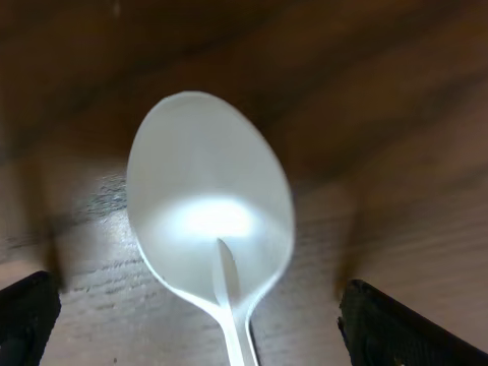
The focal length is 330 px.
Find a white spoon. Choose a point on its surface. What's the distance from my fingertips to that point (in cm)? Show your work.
Where the fingertips would meet: pixel (196, 302), depth: about 9.5 cm
White spoon: pixel (212, 220), depth: about 8.3 cm
Ahead = object depth - fingertip depth = 8.3 - 9.5 = -1.2 cm
Right of the fingertips: about 0.4 cm
Down from the fingertips: about -2.5 cm
Distance = sqrt(ahead^2 + right^2 + down^2) = sqrt((-1.2)^2 + 0.4^2 + (-2.5)^2) = 2.8 cm
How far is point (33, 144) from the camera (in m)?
0.08
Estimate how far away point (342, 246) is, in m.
0.09
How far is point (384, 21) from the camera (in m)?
0.07
